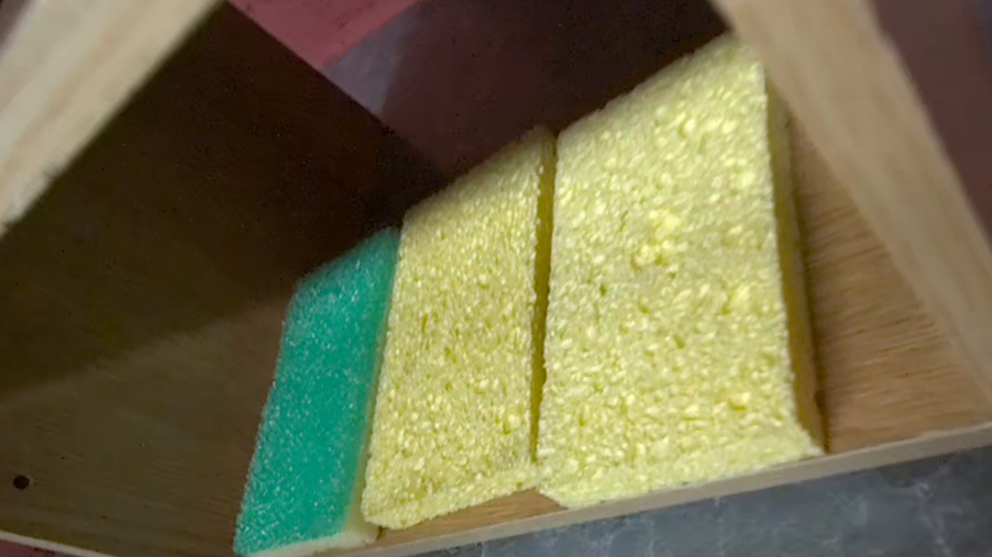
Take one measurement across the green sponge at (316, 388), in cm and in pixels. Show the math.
Physical size ≈ 11.7 cm
Opposite edges: (303, 555), (327, 264)
Apparent size = √((327 - 303)² + (555 - 264)²) = 292 px
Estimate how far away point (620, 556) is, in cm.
21.9
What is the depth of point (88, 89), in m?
0.080
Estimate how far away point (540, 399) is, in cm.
21.7
